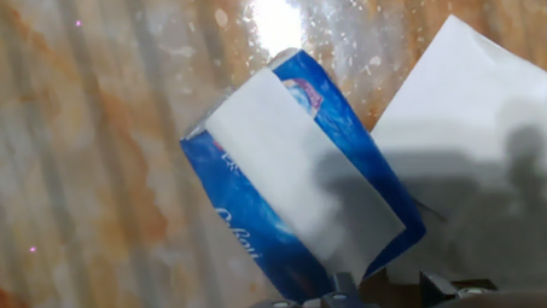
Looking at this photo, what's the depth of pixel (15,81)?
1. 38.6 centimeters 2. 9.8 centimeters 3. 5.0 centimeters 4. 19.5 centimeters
1. 38.6 centimeters
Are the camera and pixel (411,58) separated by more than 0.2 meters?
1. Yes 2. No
1. Yes
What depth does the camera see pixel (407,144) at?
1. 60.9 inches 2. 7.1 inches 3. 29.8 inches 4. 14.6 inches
4. 14.6 inches
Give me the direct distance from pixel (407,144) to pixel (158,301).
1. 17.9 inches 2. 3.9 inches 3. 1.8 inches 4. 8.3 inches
4. 8.3 inches
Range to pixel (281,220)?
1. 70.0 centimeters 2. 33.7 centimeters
2. 33.7 centimeters
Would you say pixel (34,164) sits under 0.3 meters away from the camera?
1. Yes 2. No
2. No
